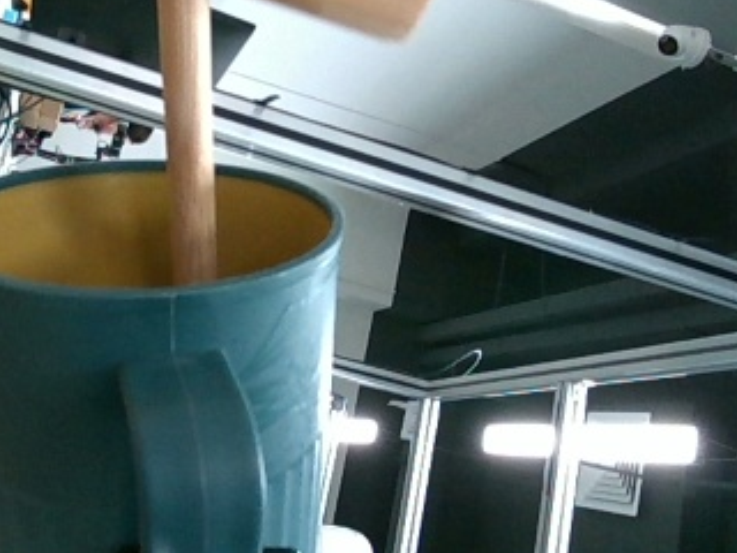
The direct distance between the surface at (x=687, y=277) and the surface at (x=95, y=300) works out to 0.95 m.
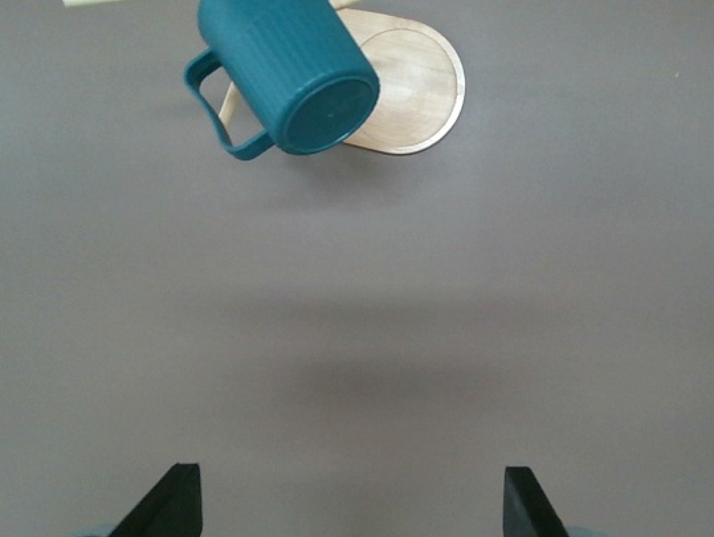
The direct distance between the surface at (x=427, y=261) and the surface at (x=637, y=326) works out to 0.25 m.
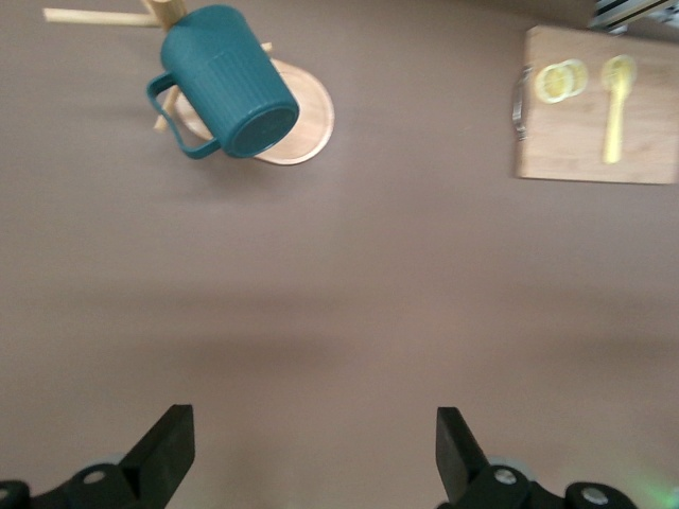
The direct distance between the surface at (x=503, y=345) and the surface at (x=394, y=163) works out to 0.38 m.
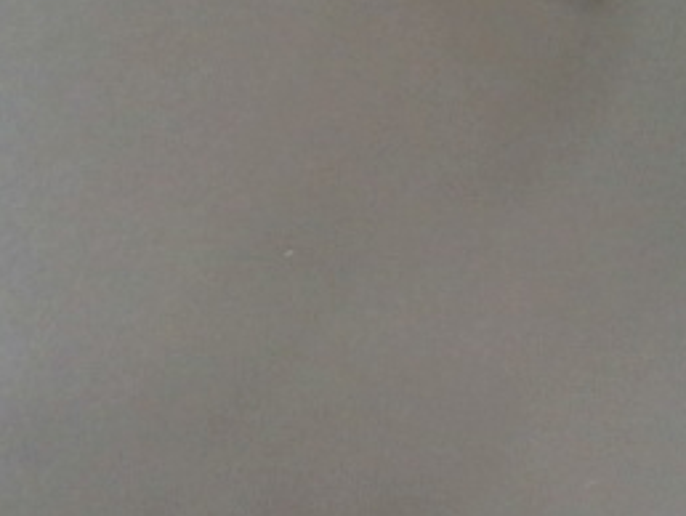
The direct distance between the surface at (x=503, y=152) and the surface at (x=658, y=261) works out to 0.06 m.
